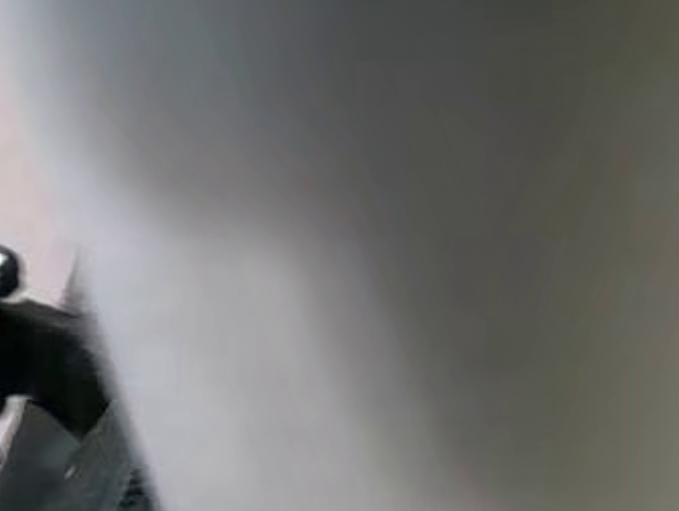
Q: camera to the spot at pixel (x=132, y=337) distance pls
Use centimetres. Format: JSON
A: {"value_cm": 6.1}
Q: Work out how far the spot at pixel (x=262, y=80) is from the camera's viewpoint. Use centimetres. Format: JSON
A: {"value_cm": 4.6}
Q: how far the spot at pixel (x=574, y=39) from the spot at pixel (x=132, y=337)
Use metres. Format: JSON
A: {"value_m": 0.037}
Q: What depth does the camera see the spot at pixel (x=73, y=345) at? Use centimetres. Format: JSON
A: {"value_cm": 16.6}
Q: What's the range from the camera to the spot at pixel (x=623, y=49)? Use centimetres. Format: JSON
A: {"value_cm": 4.3}
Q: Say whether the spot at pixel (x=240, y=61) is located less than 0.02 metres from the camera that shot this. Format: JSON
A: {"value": false}
